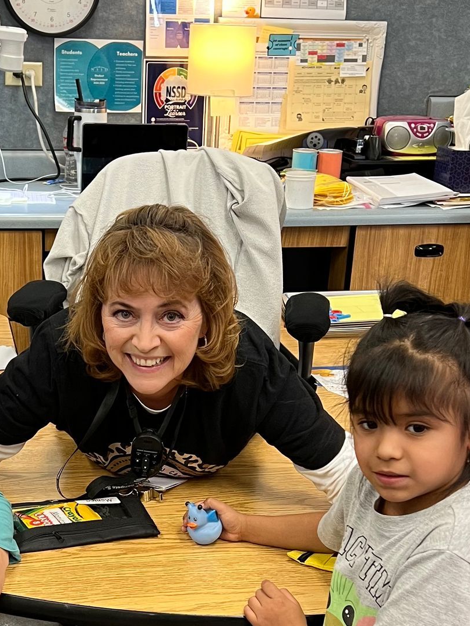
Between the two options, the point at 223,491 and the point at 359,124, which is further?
the point at 359,124

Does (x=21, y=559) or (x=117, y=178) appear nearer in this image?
(x=21, y=559)

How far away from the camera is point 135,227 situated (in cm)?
153

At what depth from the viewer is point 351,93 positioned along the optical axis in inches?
149

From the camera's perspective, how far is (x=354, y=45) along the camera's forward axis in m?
3.74

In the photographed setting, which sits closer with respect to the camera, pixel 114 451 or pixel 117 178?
pixel 114 451

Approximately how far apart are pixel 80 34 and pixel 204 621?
2.66 metres

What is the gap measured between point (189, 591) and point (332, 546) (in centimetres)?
23

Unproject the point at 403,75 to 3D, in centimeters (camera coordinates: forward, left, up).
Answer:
(386, -57, 81)

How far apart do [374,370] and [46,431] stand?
80 centimetres

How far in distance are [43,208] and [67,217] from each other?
3.01 ft

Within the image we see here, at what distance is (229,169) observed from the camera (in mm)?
2259

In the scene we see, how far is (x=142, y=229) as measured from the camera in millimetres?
1509

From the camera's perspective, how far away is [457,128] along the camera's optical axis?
3594 millimetres

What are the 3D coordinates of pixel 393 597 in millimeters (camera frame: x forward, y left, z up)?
(1208, -181, -326)

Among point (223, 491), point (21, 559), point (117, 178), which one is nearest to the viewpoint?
point (21, 559)

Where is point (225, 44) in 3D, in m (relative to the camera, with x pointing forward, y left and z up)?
(3.26, 0.03, 0.79)

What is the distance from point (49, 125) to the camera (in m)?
3.59

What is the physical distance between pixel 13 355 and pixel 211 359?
0.82 meters

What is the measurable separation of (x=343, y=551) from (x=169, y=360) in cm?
36

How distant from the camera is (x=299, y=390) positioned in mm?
1607

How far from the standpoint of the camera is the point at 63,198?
323 cm

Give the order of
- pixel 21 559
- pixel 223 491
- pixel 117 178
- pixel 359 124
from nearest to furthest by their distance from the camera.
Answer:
pixel 21 559 < pixel 223 491 < pixel 117 178 < pixel 359 124
